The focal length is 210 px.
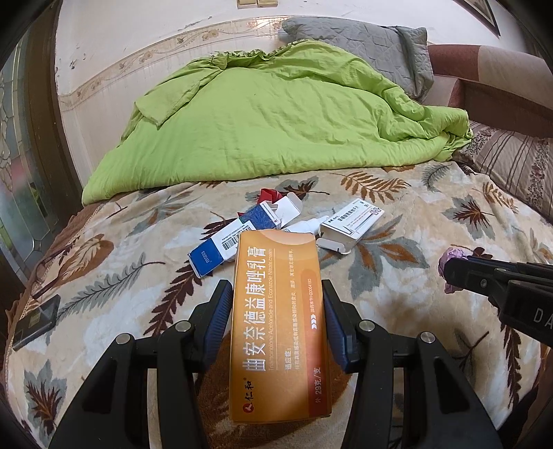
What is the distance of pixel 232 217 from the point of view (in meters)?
0.334

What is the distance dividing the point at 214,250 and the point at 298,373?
0.572 ft

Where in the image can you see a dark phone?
(34,323)

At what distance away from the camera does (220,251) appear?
22.7cm

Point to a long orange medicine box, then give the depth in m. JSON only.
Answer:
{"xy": [278, 324], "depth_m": 0.091}

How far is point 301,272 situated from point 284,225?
160 millimetres

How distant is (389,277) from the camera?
0.200 m

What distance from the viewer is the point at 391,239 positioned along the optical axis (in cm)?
24.9

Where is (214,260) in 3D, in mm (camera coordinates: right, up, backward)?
(-67, -34, -224)

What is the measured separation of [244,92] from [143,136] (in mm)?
309

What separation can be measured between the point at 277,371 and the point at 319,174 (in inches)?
16.59

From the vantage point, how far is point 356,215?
26.9 centimetres

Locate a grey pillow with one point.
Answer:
(373, 45)

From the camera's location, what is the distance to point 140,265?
0.243 m

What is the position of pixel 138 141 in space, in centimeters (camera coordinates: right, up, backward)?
(-37.9, 24.4, -46.0)

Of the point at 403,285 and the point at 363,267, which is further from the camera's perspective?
the point at 363,267

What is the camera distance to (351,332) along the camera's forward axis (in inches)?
2.85

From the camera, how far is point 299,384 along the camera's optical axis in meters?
0.073

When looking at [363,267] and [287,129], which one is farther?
[287,129]
